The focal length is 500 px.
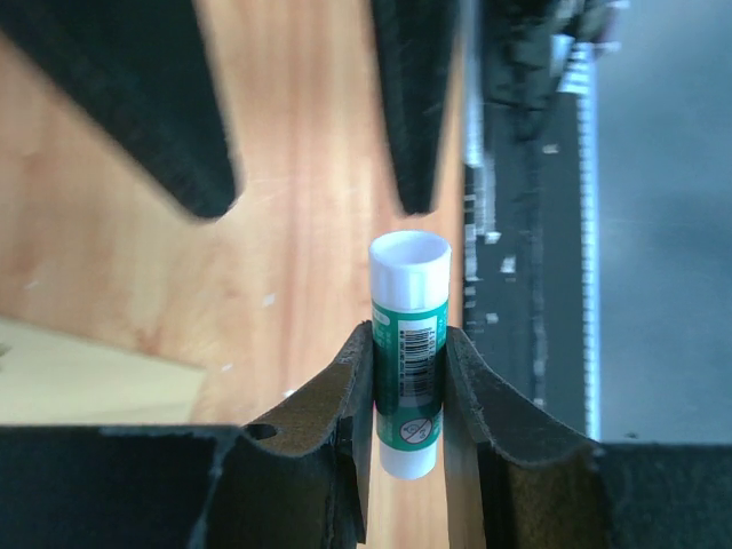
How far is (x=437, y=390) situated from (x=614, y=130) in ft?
1.30

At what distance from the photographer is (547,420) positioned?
3.07 inches

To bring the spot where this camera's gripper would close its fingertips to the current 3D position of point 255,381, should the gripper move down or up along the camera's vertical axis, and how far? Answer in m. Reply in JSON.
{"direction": "down", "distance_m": 0.046}

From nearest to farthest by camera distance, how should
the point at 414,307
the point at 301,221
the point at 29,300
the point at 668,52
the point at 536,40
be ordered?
the point at 414,307 < the point at 29,300 < the point at 301,221 < the point at 536,40 < the point at 668,52

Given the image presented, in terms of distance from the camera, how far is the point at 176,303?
11.56 inches

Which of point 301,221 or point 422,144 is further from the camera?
point 301,221

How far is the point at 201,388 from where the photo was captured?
0.30 m

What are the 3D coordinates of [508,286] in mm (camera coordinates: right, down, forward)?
(111, 9, 376)

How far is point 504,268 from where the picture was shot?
376 mm

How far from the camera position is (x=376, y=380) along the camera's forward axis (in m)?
0.13

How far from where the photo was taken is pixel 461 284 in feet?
1.19

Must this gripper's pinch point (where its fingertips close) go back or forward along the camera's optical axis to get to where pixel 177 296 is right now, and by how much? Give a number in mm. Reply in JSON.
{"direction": "forward", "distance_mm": 145}

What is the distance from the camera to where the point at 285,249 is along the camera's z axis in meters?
0.32

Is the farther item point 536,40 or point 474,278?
point 536,40

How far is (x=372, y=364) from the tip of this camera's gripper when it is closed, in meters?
0.03

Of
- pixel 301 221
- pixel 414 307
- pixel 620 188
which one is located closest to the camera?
pixel 414 307

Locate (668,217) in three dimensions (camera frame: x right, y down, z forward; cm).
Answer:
(29.1, -5.5, 44.8)

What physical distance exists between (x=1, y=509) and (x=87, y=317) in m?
0.27

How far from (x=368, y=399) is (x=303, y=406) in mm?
29

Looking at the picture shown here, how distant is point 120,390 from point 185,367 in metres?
0.03

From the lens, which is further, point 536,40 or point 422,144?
point 536,40

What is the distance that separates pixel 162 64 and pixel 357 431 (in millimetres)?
67

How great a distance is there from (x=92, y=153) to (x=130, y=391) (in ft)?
0.43

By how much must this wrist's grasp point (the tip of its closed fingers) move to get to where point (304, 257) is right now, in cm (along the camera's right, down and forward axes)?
(-5.2, -2.9, 17.3)

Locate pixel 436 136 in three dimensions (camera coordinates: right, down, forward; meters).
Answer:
(0.009, -0.018, 0.064)

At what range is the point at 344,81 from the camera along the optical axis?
1.104 ft

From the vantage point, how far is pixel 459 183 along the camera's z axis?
36.6 cm
